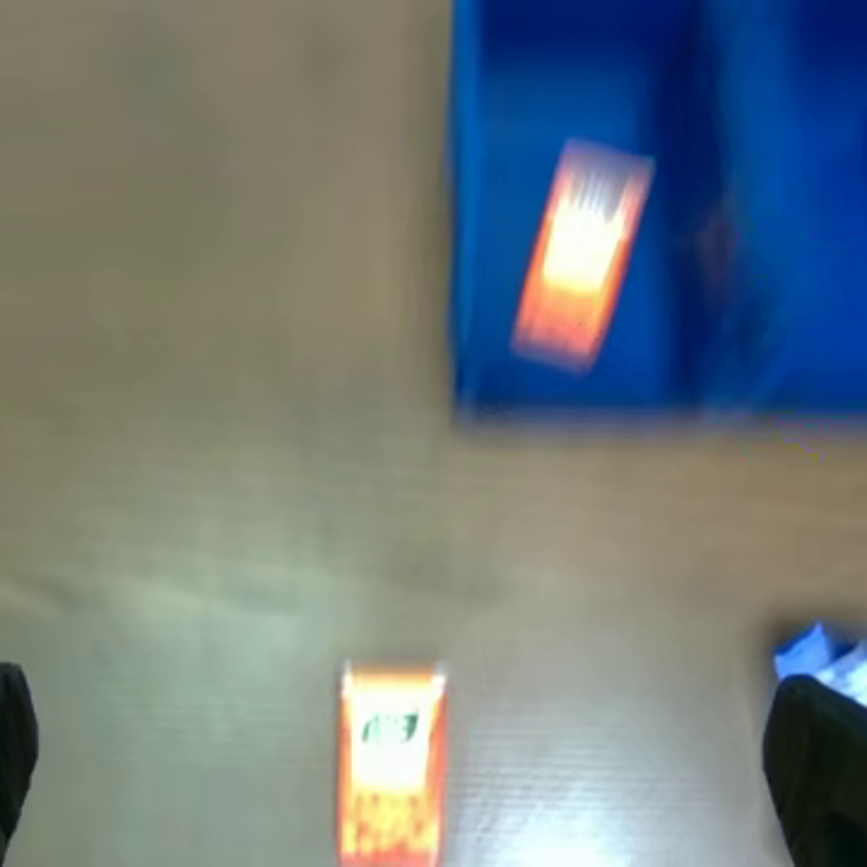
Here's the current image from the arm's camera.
TCP approach distance the orange box at (391, 781): 11.9 cm
the orange box at (391, 781) up/down offset (gripper frame): down by 15.6 cm
